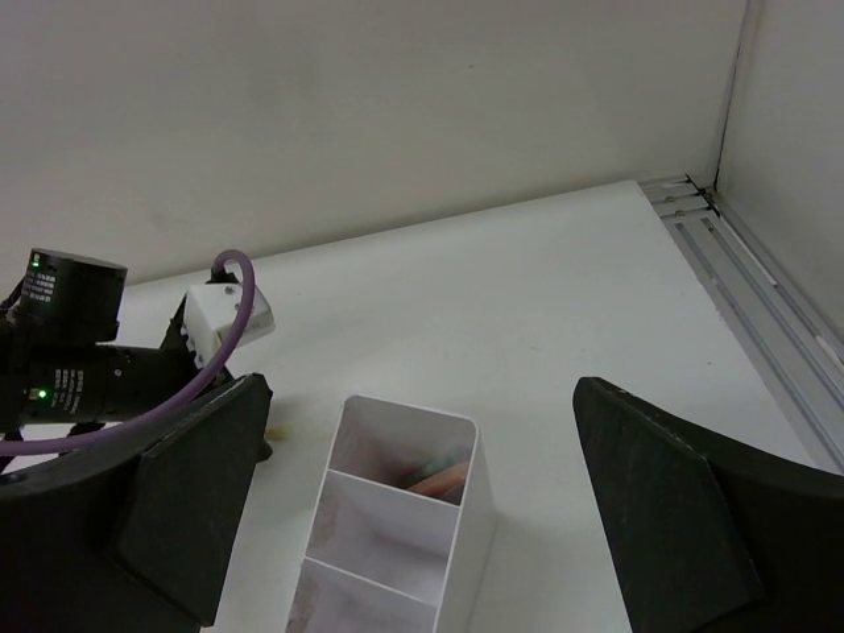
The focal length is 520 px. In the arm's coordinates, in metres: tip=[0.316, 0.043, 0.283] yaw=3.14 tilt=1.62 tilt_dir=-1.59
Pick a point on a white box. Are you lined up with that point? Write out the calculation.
White box: pixel (393, 557)
Where the gripper would land, going straight down: (511, 630)
Offset right in the picture ≈ -0.082 m
Offset up in the picture ≈ 0.053 m
Picture right, in the arm's axes = (cos(yaw), sin(yaw)) = (cos(3.14), sin(3.14)) = (-1.000, 0.002)
Picture up, in the arm's axes = (-sin(yaw), cos(yaw)) = (-0.002, -1.000)
Move = offset right · picture right + offset up · picture up = -0.082 · (-1.000, 0.002) + 0.053 · (-0.002, -1.000) = (0.082, -0.053) m
New position = tip + move = (0.316, 0.043) + (0.082, -0.053) = (0.398, -0.010) m
Distance to move = √(0.082² + (-0.053)²) = 0.098 m
Lined up (within 0.02 m)? 0.098 ≥ 0.02, so no
